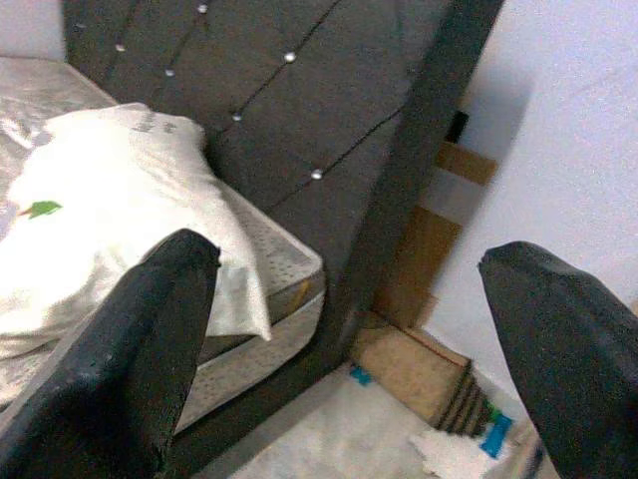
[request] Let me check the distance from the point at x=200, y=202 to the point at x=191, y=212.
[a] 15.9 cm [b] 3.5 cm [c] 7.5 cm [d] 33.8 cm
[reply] b
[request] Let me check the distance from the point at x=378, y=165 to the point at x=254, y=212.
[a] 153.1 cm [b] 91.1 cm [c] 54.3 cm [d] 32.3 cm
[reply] d
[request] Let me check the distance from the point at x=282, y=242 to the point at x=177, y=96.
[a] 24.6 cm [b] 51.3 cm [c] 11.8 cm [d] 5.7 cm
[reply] b
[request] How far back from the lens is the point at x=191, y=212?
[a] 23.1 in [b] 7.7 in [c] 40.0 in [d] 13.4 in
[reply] a
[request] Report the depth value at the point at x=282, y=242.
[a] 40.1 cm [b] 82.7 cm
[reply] b
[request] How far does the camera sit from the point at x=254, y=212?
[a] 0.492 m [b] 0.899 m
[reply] b
